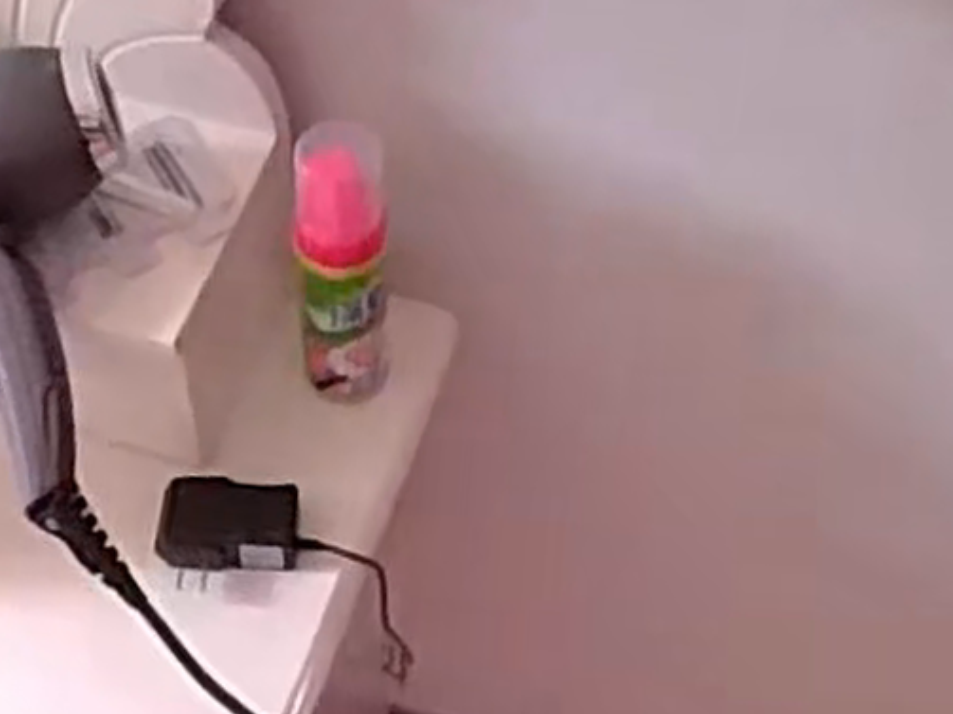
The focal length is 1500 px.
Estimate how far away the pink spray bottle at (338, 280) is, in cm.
71.7
